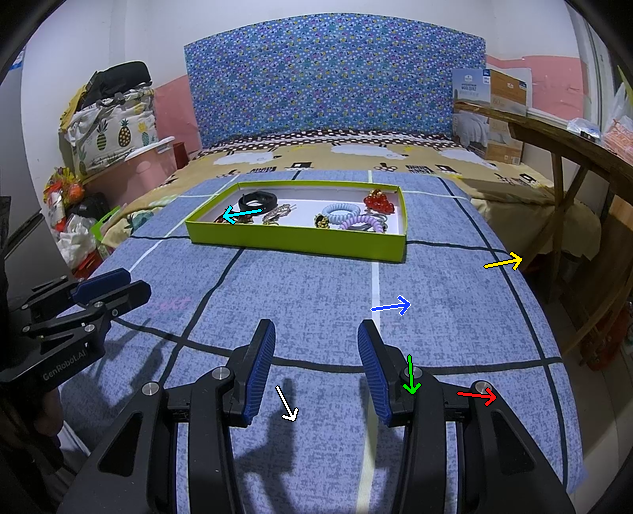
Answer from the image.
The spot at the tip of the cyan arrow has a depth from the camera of 33.6 centimeters.
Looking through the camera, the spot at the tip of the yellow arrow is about 59.9 centimeters away.
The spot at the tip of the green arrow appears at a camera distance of 6.7 centimeters.
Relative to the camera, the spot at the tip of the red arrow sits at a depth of 5.3 centimeters.
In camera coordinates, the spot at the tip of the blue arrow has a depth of 20.0 centimeters.
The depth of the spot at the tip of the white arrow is 13.0 centimeters.
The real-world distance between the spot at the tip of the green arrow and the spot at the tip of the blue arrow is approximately 14.3 centimeters.
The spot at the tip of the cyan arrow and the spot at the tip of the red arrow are 35.9 centimeters apart.
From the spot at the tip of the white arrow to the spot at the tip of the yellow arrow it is 85.2 centimeters.
